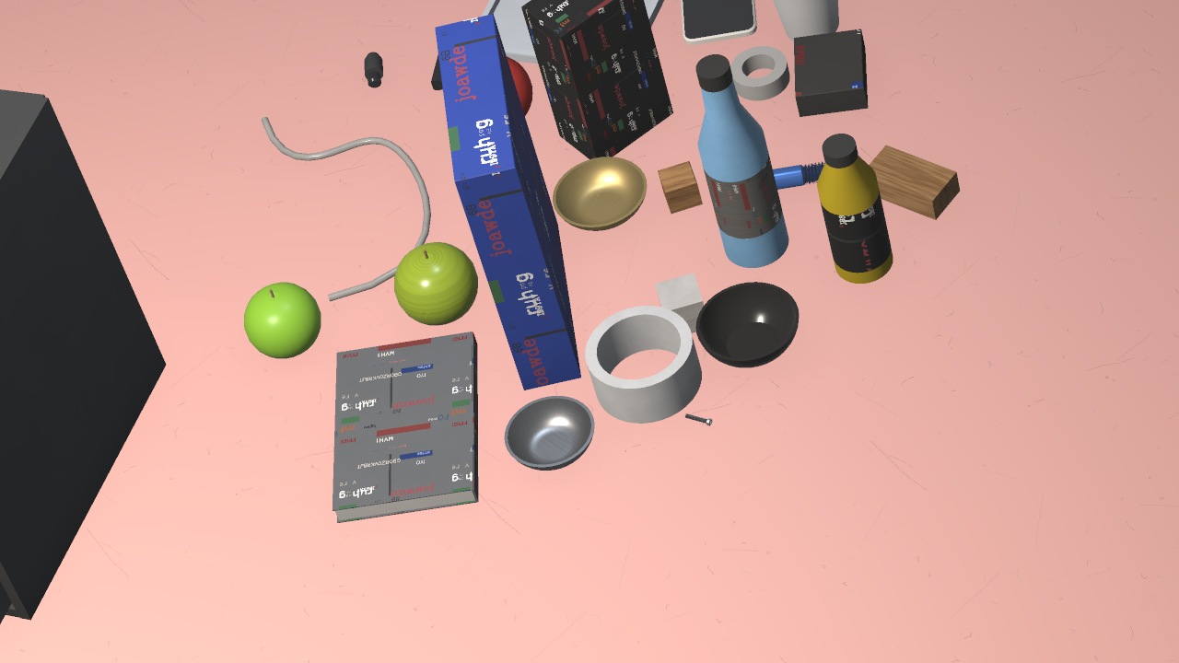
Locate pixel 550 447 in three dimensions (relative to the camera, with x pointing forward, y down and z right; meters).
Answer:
(3.215, 0.103, -0.035)

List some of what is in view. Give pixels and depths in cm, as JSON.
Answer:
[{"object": "bottle", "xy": [739, 171], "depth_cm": 322.0}]

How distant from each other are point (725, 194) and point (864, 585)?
1.325ft

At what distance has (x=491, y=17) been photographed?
3.19 meters

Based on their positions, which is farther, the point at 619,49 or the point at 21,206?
the point at 619,49

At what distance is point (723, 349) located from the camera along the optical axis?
3.25 meters

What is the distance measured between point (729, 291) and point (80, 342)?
0.58 metres

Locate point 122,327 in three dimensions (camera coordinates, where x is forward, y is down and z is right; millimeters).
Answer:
(3297, -4, -424)

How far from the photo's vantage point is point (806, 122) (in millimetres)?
3424

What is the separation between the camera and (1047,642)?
297.3 cm

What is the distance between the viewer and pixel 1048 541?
3040mm

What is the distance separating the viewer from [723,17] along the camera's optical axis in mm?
3529

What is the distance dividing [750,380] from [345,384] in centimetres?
37.1

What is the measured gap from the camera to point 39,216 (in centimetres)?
313.5

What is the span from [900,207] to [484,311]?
1.295 ft

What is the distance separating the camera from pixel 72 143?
3.61m

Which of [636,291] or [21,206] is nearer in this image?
[21,206]
